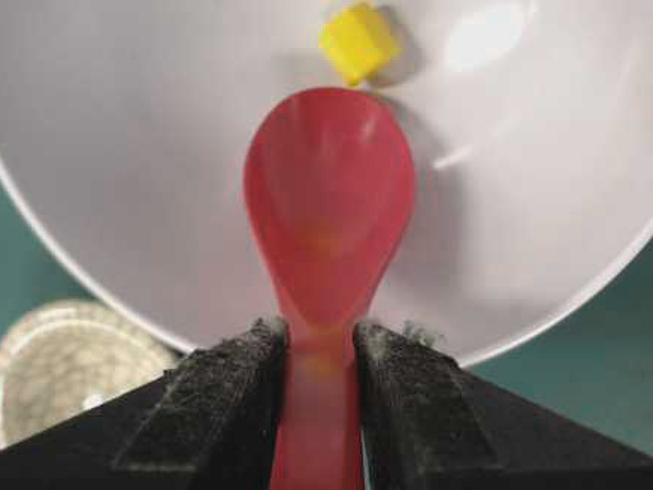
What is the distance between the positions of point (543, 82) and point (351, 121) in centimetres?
4.4

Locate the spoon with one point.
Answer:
(329, 203)

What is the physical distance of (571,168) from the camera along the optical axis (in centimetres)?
20.1

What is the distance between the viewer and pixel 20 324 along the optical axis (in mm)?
265

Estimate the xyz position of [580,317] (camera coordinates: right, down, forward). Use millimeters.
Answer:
(68, 19, 258)

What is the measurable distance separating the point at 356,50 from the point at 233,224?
4.7 centimetres

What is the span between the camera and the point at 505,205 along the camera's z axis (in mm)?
208

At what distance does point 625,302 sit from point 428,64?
8.2cm

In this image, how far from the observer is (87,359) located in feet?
0.890

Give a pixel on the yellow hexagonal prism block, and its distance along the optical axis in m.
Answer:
(357, 42), 0.213 m

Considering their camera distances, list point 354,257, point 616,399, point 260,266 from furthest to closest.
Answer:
point 616,399 → point 260,266 → point 354,257

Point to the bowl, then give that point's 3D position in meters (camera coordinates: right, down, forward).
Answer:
(90, 108), at (-0.051, -0.030, 0.213)

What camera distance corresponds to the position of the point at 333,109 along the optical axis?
0.210 metres

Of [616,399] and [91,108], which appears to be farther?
[616,399]

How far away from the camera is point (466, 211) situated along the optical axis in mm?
212

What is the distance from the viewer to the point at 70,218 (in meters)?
0.202

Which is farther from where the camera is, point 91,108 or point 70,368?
point 70,368

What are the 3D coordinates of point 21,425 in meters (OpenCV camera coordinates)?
(-0.087, 0.051, 0.274)

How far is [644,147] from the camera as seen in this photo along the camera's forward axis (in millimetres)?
187
